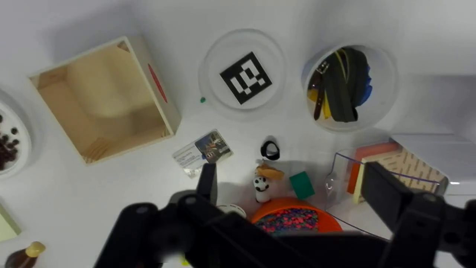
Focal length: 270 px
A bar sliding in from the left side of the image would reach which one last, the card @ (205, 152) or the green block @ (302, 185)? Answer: The green block.
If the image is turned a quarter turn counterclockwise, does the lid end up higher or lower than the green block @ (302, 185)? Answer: Lower.
